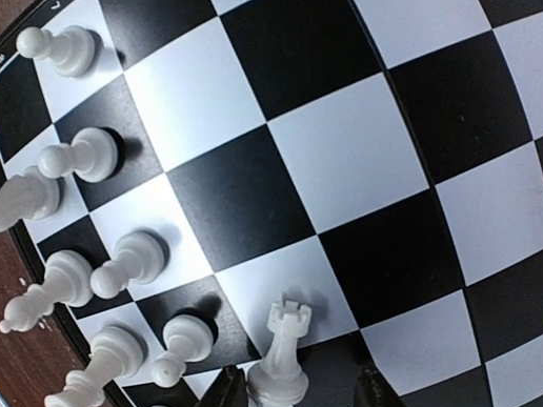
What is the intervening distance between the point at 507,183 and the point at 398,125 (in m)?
0.04

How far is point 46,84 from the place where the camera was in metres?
0.10

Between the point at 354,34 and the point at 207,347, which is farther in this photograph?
the point at 207,347

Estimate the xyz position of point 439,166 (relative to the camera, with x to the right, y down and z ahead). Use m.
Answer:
(0.042, -0.009, 0.083)

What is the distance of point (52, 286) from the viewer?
9.5 centimetres

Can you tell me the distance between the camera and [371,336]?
3.80 inches

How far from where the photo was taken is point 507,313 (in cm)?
8.8

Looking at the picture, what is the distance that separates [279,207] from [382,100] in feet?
0.12

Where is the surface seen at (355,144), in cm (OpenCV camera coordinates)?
(2.1, -1.4, 8.6)

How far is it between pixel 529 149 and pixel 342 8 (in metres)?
0.06

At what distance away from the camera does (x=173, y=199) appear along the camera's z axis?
0.10 m

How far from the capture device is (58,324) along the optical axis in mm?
119

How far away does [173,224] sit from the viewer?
0.10 m

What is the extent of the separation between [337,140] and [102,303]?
0.305 feet

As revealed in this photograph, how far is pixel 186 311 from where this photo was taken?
0.345 ft

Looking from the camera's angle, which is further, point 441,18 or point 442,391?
point 442,391

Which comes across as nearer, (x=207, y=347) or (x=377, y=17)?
(x=377, y=17)

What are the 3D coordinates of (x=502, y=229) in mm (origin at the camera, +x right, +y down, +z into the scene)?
(63, 8, 83)

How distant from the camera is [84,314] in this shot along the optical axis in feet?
0.37

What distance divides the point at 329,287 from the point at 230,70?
0.06 metres
